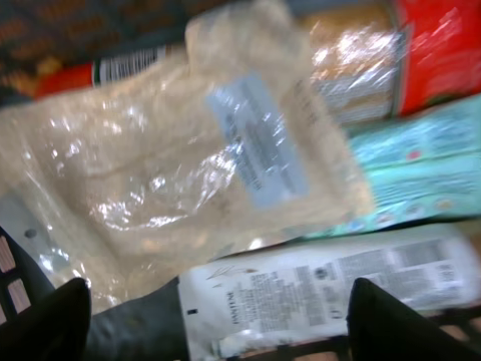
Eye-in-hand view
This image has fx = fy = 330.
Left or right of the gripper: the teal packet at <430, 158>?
Right, no doubt.

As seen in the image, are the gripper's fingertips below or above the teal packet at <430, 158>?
In the image, the gripper's fingertips are below the teal packet at <430, 158>.

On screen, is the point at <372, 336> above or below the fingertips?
In the picture, the point at <372, 336> is below the fingertips.

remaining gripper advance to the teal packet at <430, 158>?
11 cm.

